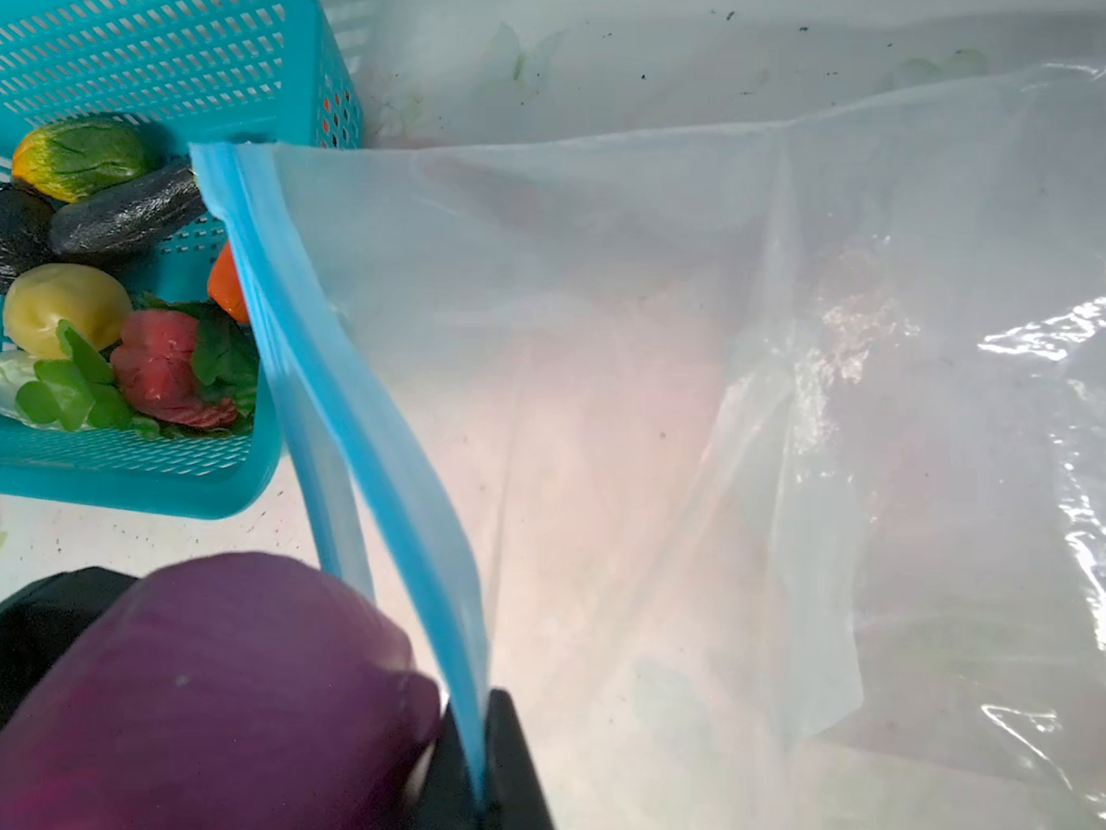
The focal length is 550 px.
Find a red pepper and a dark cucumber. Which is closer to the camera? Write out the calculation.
Red pepper: pixel (171, 369), depth ≈ 28.8 cm
Dark cucumber: pixel (130, 214), depth ≈ 34.3 cm
Compare the depths: 28.8 < 34.3
Closer to the camera: red pepper
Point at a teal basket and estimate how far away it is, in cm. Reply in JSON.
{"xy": [88, 50], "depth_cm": 32.2}
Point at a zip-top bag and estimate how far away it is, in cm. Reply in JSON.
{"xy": [775, 403], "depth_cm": 25.2}
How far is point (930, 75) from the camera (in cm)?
24.2
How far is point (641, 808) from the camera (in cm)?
25.8
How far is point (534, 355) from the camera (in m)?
0.292
